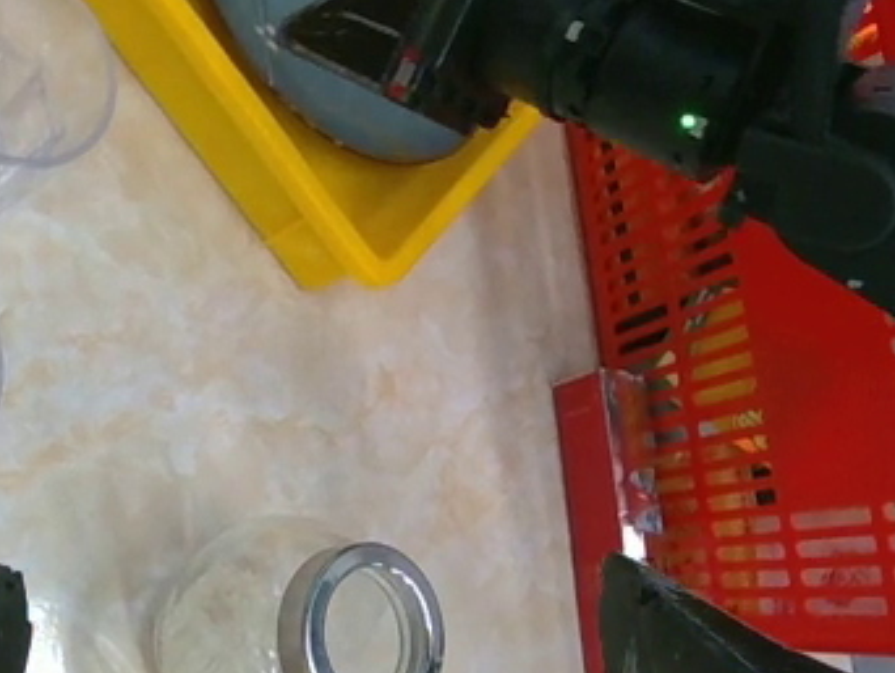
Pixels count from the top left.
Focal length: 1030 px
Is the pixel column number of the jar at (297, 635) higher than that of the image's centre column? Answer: No
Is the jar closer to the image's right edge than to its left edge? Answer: No
